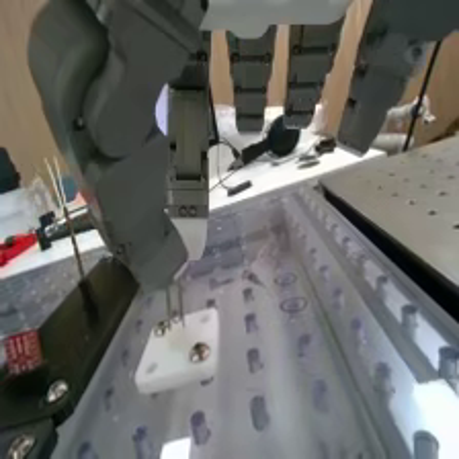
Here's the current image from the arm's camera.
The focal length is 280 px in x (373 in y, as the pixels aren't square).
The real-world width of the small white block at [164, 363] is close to 2.8cm.
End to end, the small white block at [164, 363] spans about 4.1cm.
